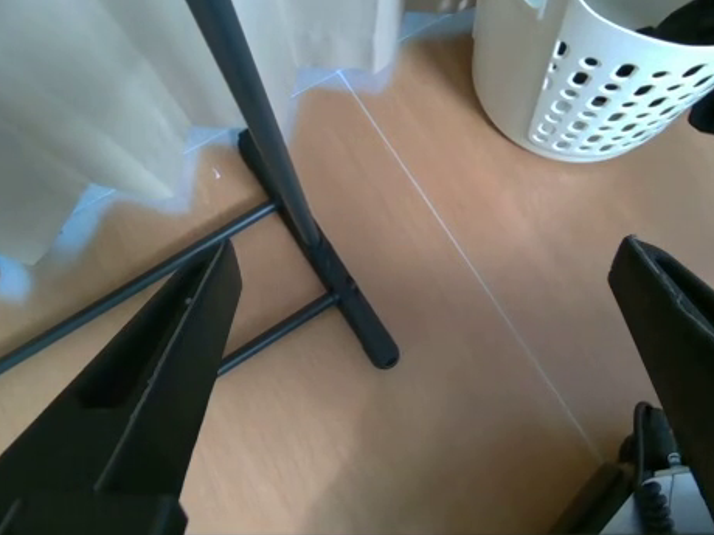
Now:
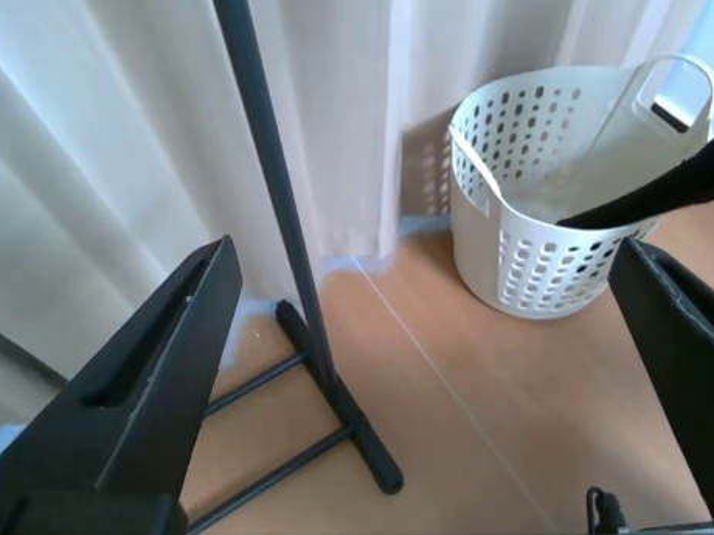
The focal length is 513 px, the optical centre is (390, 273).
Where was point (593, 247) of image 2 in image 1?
[689, 72]
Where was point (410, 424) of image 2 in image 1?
[409, 289]
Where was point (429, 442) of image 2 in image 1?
[430, 312]
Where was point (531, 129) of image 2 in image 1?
out of view
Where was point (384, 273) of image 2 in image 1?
[379, 94]
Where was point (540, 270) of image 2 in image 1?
[600, 102]
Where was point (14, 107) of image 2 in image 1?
out of view
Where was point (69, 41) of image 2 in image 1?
out of view
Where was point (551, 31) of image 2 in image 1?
out of view
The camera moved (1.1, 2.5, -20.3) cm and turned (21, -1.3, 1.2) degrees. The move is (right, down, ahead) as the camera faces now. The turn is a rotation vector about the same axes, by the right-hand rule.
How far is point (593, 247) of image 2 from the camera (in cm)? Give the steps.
In image 1: (689, 72)
Lens distortion: small
Without the rotation = (689, 72) rotated by (-21, 1.3, -1.2) degrees = (681, 262)
Shift in x = 681 - 593 = 88 px
Pixels from centre = 681 - 390 = 291 px
Depth = (focal length × move right - pixels from centre × move ahead) / shift = (513 × 1.1 - 291 × (-20.3)) / 88 = (564.3 - (-5907.3)) / 88 = 6471.6 / 88 = 73.5 cm
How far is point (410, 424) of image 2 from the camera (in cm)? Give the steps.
In image 1: (409, 289)
Lens distortion: small
Without the rotation = (409, 289) rotated by (-21, 1.3, -1.2) degrees = (425, 488)
Shift in y = 488 - 424 = 64 px
Pixels from centre = 488 - 273 = 215 px
Depth = (focal length × move down - pixels from centre × move ahead) / shift = (513 × 2.5 - 215 × (-20.3)) / 64 = (1282.5 - (-4364.5)) / 64 = 5647 / 64 = 88.2 cm
